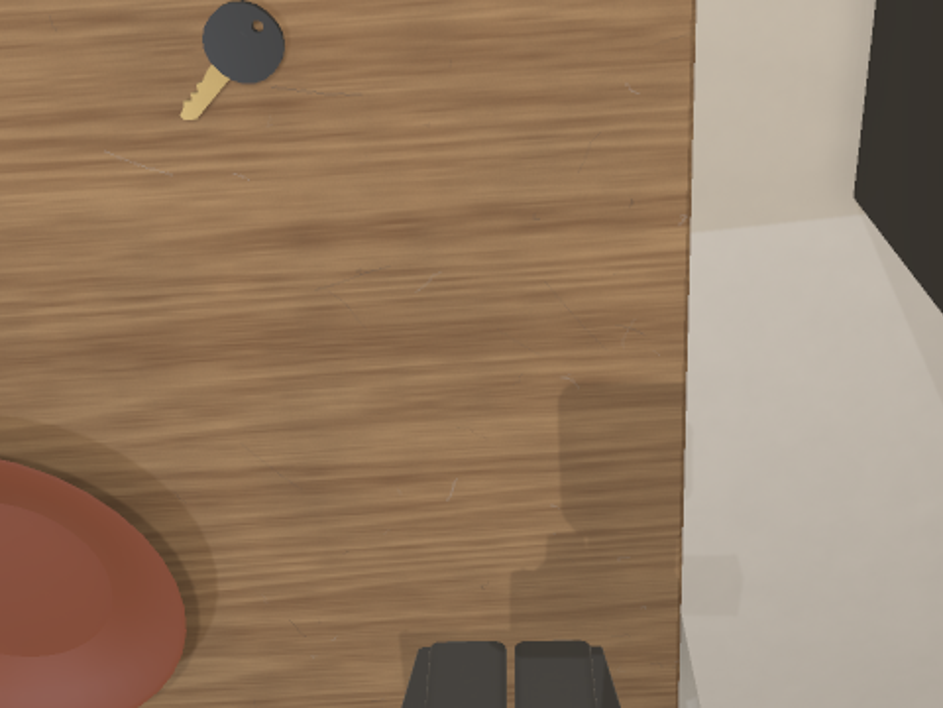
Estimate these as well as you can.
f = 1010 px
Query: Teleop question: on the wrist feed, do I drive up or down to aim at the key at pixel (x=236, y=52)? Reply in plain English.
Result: The answer is up.
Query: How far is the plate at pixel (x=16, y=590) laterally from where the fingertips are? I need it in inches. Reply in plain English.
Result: Roughly 8.7 inches left for the plate at pixel (x=16, y=590).
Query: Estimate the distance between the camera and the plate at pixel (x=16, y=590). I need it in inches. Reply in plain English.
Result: Depth: 17.9 inches.
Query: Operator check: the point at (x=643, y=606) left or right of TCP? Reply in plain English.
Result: From what I can see, right.
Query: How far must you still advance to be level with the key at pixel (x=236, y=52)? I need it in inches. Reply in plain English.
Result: Approx. 9.4 inches.
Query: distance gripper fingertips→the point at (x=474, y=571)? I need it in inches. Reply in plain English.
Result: roughly 12.5 inches
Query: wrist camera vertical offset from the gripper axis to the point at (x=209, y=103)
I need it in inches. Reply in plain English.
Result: Offset is 0.4 inches up.
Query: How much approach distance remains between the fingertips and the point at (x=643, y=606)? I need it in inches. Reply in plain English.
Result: Something like 9.6 inches.
